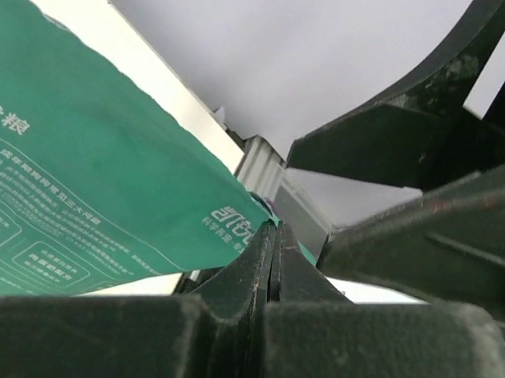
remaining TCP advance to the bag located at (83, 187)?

~2.0 centimetres

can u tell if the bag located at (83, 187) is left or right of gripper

left

